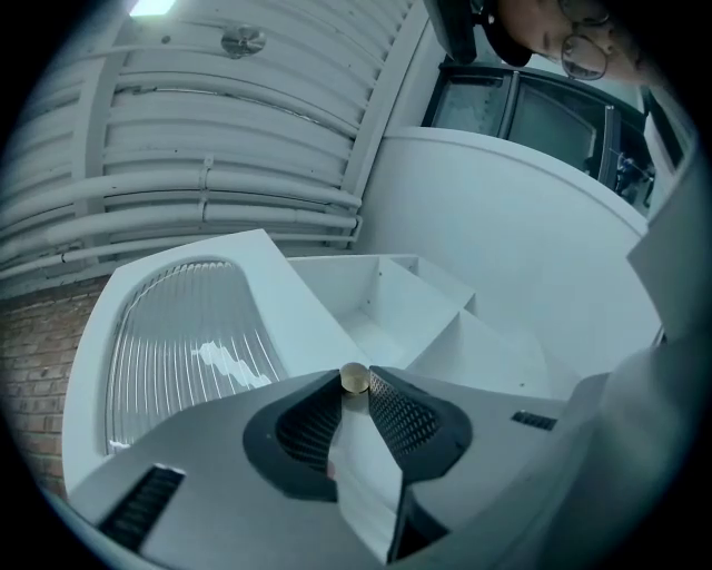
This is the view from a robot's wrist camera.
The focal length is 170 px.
What's the depth of pixel (326, 353) in this frame? Tell me briefly. Maybe 5.0 in.
Which one is farther, camera-wise: pixel (405, 193) or pixel (421, 277)? Tell me briefly. Pixel (405, 193) is the farther one.
Is pixel (501, 248) less than 20 in from the camera? Answer yes or no. no
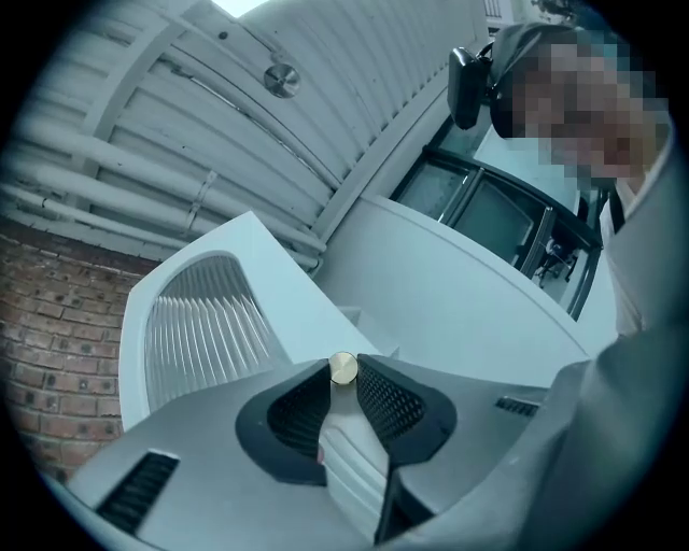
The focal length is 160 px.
What's the depth of pixel (321, 139) in this frame? Tell me briefly. Maybe 43.8 in.
Which one is farther, camera-wise: pixel (364, 168) or pixel (236, 197)? Tell me briefly. Pixel (364, 168) is the farther one.
Is pixel (388, 158) less than 30 in from the camera? Answer yes or no. no
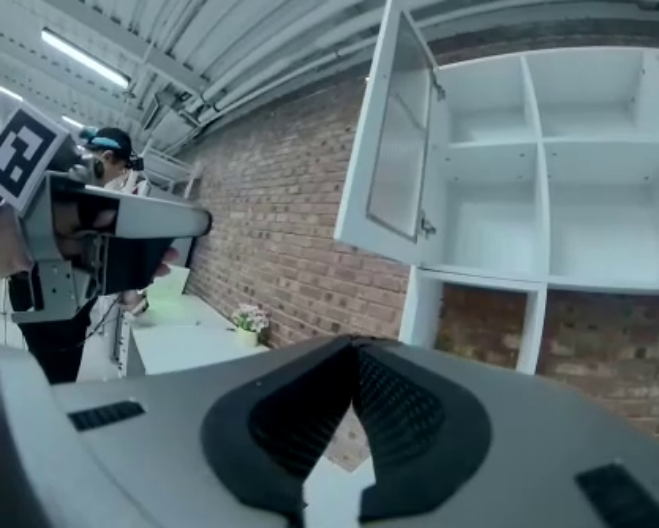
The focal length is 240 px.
What's the depth of pixel (255, 52) in this frame? Tell me briefly. Maybe 48.0 in.
Which one is farther, camera-wise: pixel (316, 116) or pixel (572, 179)? Tell me briefly. Pixel (316, 116) is the farther one.
Is pixel (432, 133) less than 10 in from the camera? Answer yes or no. no
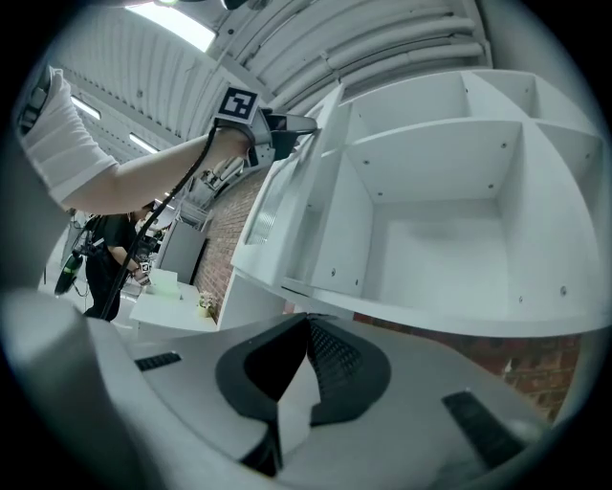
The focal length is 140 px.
What's the depth of pixel (215, 287) in this frame? Tell me briefly. Maybe 47.8 in.
Which one is farther, camera-wise: pixel (189, 187) or pixel (420, 147)? Tell me briefly. Pixel (189, 187) is the farther one.
Is pixel (196, 282) less than 100 in from the camera? Answer yes or no. yes
